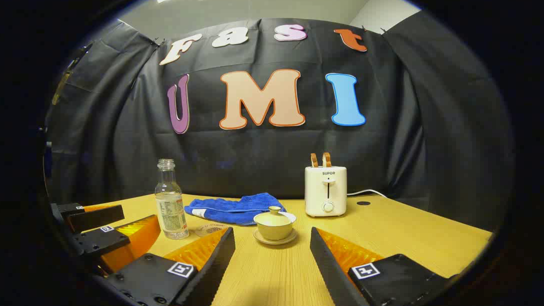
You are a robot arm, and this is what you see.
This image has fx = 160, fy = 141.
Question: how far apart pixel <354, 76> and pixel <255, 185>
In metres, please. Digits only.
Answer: 0.803

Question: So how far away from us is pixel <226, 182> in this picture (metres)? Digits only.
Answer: 0.727

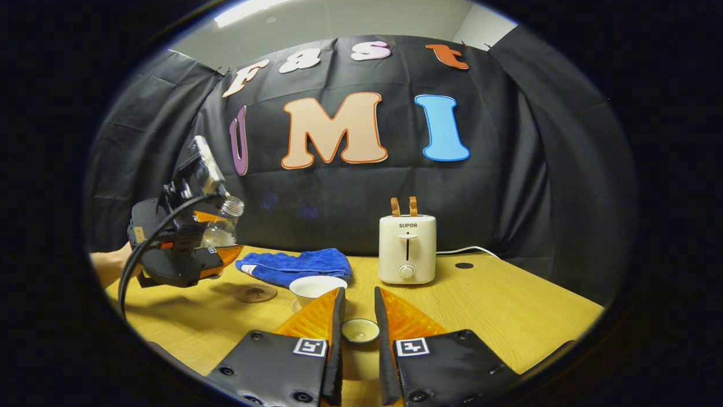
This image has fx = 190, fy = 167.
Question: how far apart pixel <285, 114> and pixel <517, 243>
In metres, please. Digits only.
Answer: 1.074

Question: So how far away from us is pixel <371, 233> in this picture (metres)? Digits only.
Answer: 0.631

